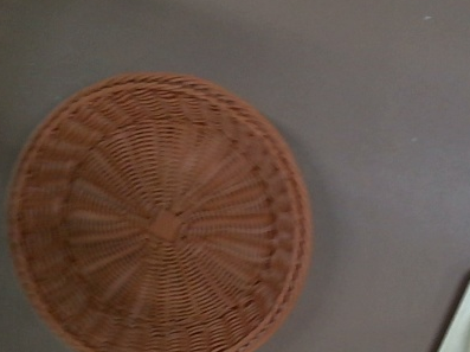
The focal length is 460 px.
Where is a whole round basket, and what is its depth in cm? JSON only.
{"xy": [161, 224], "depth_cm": 47.2}
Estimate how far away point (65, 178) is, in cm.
46.2
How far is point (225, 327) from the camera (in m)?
0.475
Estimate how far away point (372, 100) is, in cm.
46.7
